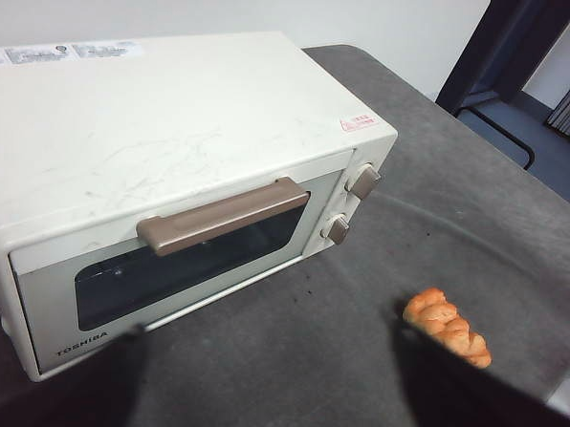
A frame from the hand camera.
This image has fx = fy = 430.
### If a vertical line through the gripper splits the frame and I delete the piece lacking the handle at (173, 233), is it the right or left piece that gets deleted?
right

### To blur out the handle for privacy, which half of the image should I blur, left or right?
left

